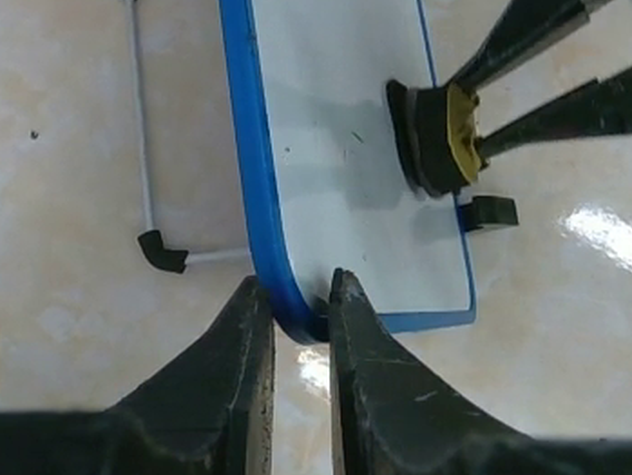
How much farther from the camera is the spot at pixel 533,332 than the spot at pixel 339,158 (inches)? Answer in JSON.
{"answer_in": 6.4}
